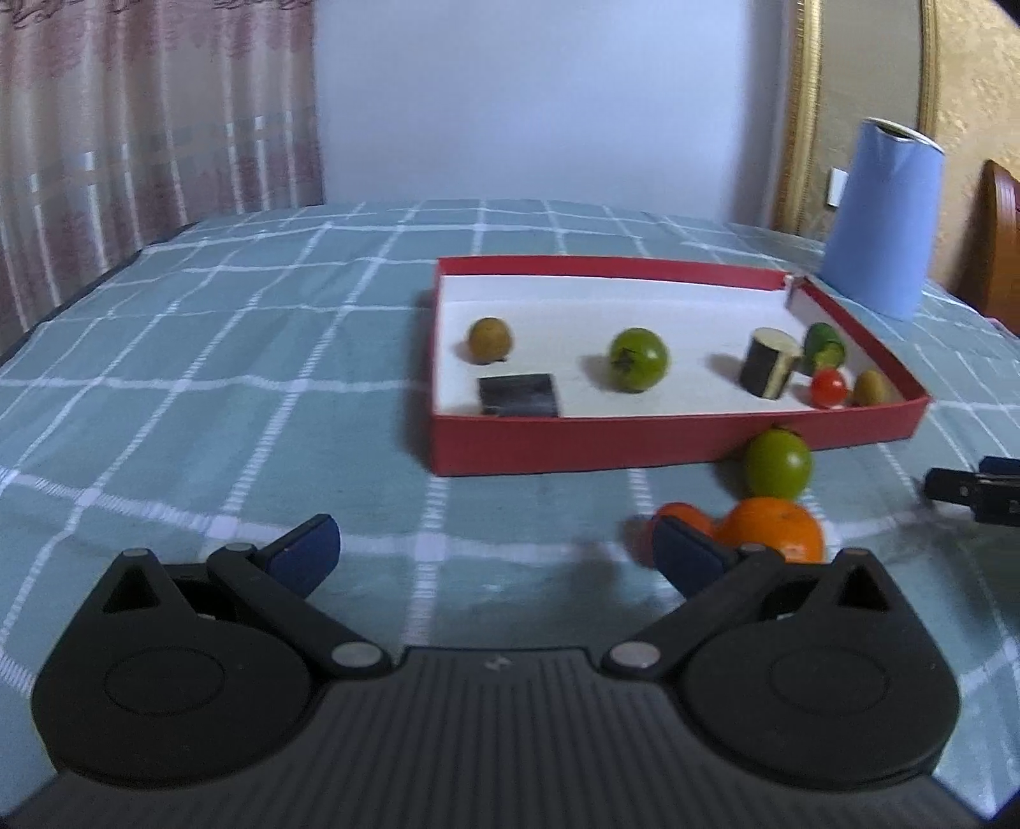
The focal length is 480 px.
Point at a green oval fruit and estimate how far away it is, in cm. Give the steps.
Position in the image: (639, 358)
Edge pixels: (638, 328), (638, 391)
Size in the image = 391 - 328 = 63 px
True size: about 3.4 cm
Depth = focal length * true size / size in the image = 480 * 3.4 / 63 = 25.9 cm
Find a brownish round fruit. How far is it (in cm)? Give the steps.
Position in the image: (490, 340)
Edge pixels: (486, 318), (493, 362)
Size in the image = sqrt((493 - 486)^2 + (362 - 318)^2) = 45 px
True size: about 2.5 cm
Depth = focal length * true size / size in the image = 480 * 2.5 / 45 = 26.7 cm
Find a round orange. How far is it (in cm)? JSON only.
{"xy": [781, 525], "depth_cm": 14.4}
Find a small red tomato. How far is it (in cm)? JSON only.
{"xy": [830, 389], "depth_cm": 24.2}
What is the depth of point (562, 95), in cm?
94.5
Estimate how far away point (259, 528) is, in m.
0.172
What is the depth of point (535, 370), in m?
0.270
